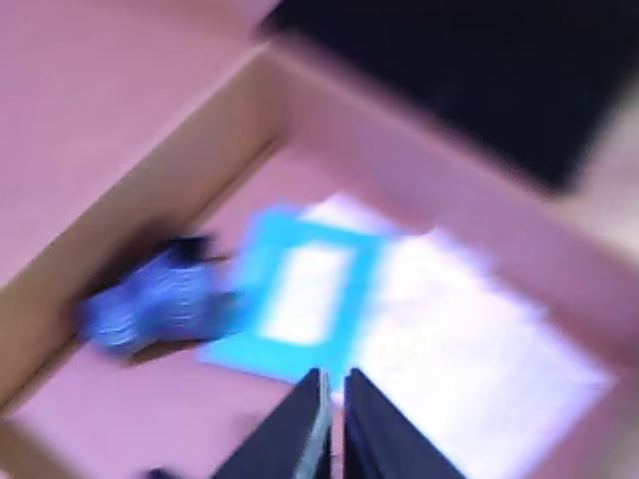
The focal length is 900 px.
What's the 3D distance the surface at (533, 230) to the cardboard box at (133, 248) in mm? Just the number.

169

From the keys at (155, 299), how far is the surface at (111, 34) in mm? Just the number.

141

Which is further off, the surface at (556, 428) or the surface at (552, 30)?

surface at (552, 30)

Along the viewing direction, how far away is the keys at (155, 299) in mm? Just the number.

364

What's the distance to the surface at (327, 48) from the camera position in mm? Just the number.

469

